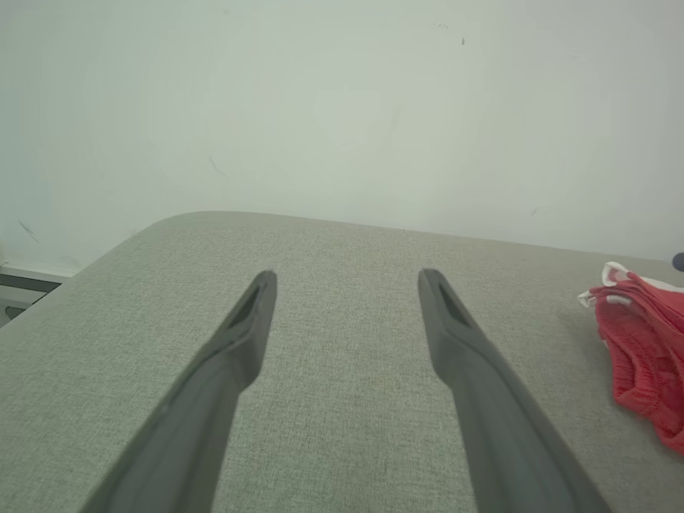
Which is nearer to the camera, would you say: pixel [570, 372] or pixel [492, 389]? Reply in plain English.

I'd say pixel [492, 389].

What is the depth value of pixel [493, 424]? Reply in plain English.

6.1 centimetres or so.

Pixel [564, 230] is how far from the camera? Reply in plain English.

It's about 61.7 centimetres away.

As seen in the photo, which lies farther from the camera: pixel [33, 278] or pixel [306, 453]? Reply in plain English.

That would be pixel [33, 278].

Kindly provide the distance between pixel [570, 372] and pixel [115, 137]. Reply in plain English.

Roughly 76.4 centimetres.

